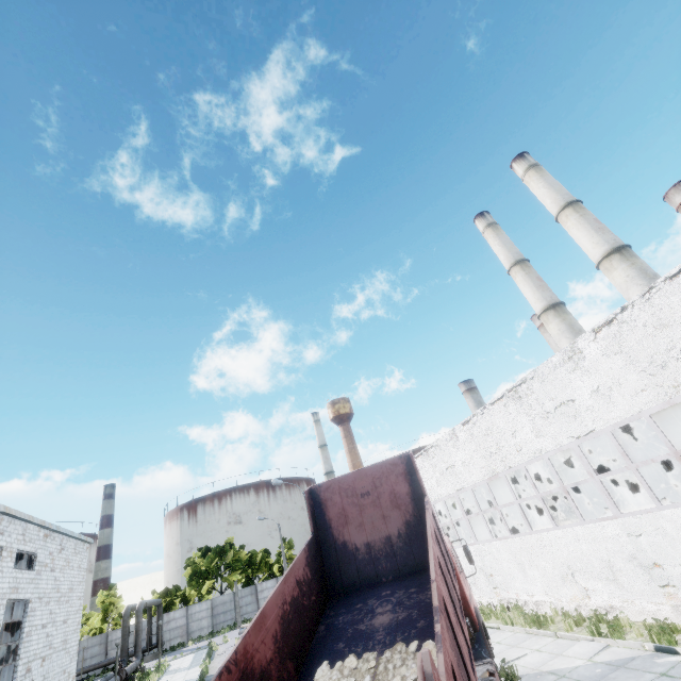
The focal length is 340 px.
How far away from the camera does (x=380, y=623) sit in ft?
21.3

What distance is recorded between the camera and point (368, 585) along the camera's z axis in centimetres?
791

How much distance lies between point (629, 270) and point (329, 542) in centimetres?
3075

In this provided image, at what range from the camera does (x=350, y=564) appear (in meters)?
8.29

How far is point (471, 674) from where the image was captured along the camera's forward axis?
14.5 feet

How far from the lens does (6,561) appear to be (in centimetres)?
1966

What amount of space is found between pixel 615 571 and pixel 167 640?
52.2 metres

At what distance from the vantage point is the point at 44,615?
23.2 metres

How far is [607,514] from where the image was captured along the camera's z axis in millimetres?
20516

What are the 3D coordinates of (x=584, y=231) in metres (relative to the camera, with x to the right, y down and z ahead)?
(21.06, -9.40, 29.36)

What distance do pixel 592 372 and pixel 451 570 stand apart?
8.18 metres

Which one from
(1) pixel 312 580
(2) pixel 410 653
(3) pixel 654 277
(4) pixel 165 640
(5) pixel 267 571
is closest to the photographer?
(2) pixel 410 653

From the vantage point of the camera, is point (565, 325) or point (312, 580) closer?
point (312, 580)

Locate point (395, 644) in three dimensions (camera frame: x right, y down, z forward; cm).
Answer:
(93, 516, 579)

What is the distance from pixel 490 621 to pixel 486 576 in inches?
77.7

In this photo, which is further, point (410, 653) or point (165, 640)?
point (165, 640)

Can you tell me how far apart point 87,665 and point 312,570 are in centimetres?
5286

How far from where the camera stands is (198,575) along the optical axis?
46312mm

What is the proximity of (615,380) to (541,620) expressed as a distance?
9448mm

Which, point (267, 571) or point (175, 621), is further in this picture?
point (267, 571)

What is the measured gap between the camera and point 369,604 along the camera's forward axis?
23.6 ft

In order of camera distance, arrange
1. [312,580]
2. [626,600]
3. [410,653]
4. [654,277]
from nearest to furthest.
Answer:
[410,653], [312,580], [626,600], [654,277]

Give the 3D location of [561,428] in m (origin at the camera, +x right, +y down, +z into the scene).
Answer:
(8.03, 3.19, 12.38)
